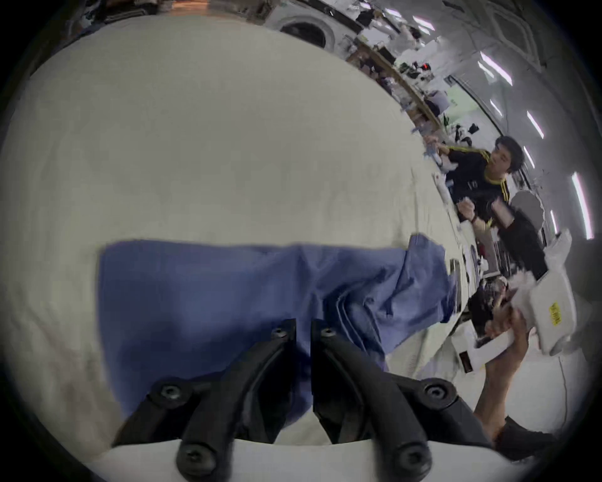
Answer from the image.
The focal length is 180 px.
Depth reading at point x=388, y=249? (in millimeters)
around 227 mm
Now determine: point x=404, y=112 or point x=234, y=99, which is farther from the camera?
point x=404, y=112
Which sits closer to the camera, point x=154, y=157 or point x=345, y=131, in this frame?
point x=154, y=157
Check whether the distance from the camera to point x=422, y=197 is below 200 mm.
no
Point x=154, y=157 to point x=221, y=138, how far? (in millimeters)
around 64 mm
How far are point x=404, y=112 and point x=422, y=197 from each other? (in millimeters)
around 851 mm
Depth to point x=221, y=138, please. (in millimeters)
around 139 mm
